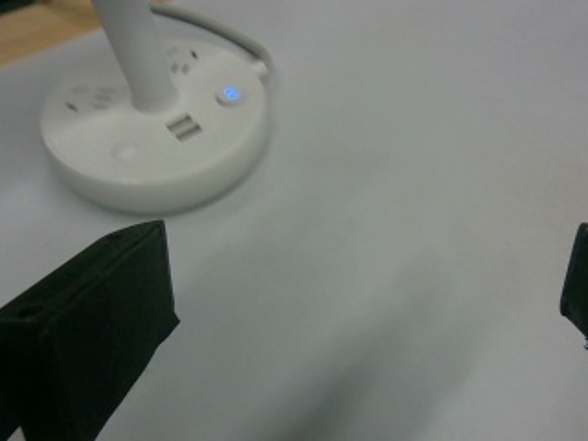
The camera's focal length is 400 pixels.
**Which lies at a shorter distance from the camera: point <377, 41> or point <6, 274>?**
Point <6, 274> sits closer.

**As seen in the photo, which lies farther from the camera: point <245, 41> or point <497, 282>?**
It would be point <245, 41>.

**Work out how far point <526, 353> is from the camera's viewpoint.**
It's about 0.174 meters away.

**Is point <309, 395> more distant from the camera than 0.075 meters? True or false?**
True.

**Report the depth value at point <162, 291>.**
It's roughly 0.085 meters from the lens.

